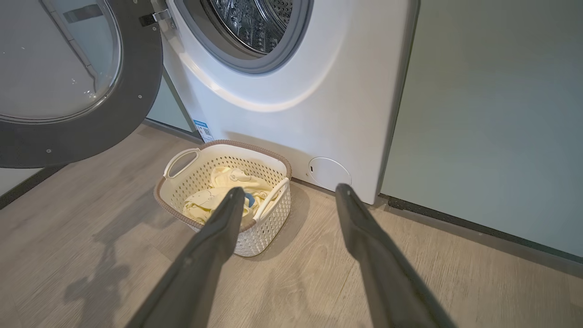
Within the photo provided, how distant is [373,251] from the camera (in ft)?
0.242

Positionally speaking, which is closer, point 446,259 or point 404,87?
point 404,87

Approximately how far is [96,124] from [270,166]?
1.255 ft

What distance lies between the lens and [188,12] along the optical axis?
0.466 metres

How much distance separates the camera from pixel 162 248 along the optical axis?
0.571 m

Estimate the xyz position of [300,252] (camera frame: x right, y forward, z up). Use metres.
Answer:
(0.022, 0.509, -0.203)

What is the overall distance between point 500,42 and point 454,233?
1.330 ft

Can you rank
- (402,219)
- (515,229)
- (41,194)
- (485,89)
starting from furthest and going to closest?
1. (41,194)
2. (402,219)
3. (515,229)
4. (485,89)

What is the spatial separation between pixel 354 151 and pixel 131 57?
19.92 inches

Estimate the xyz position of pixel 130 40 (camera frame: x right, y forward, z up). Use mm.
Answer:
(-332, 450, 253)

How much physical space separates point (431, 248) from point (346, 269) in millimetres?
189

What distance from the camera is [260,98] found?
518 millimetres

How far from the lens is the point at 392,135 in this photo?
39.3 centimetres

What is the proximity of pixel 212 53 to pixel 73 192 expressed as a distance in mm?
785

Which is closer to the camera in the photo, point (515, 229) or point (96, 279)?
point (515, 229)

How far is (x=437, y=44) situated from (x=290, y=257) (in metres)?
0.463

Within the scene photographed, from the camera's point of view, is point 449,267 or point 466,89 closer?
point 466,89

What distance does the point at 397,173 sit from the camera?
0.434 m

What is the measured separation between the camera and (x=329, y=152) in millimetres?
493

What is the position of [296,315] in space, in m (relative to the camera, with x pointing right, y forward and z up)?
(0.011, 0.419, -0.287)

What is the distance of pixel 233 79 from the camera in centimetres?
52.8

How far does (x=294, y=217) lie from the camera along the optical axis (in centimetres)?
57.7

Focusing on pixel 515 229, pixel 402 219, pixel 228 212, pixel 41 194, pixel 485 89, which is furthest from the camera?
pixel 41 194
